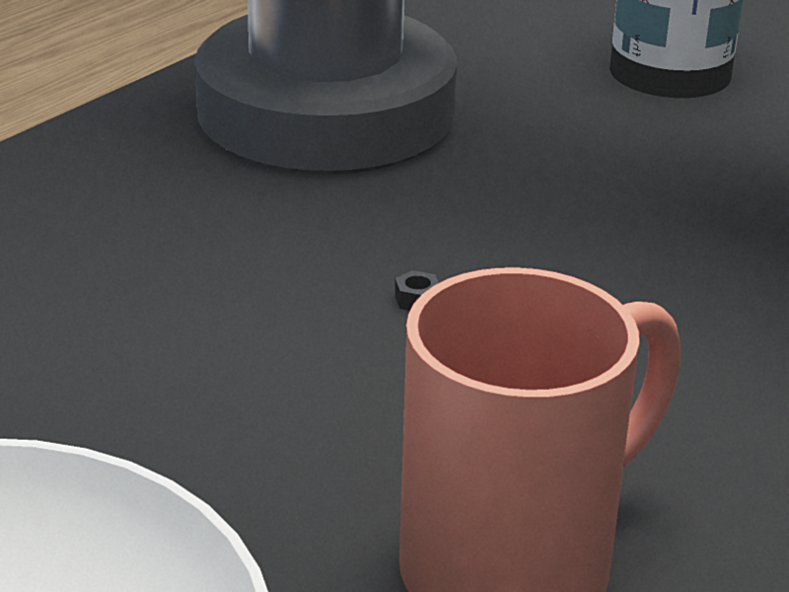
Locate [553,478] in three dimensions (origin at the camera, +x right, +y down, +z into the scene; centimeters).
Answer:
(4.4, 5.0, 43.4)

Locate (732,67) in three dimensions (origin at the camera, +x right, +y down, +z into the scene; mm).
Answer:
(170, -115, 795)

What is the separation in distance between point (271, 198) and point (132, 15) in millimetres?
2580

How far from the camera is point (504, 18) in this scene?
86.3 centimetres

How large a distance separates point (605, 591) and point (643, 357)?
0.131m

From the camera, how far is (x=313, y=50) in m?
0.698

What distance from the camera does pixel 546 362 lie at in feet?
1.591

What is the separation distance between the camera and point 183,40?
3.067m

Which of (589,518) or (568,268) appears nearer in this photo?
(589,518)

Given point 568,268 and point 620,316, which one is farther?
point 568,268

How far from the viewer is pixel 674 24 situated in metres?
0.762

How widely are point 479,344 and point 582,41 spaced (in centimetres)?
39.3

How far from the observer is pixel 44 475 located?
0.475 m

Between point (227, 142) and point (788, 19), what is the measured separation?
34.2 centimetres

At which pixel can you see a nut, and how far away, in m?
[412,287], 0.622 m

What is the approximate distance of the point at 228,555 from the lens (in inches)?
17.35

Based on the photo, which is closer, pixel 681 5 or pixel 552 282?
pixel 552 282

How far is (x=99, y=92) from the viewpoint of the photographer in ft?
9.398
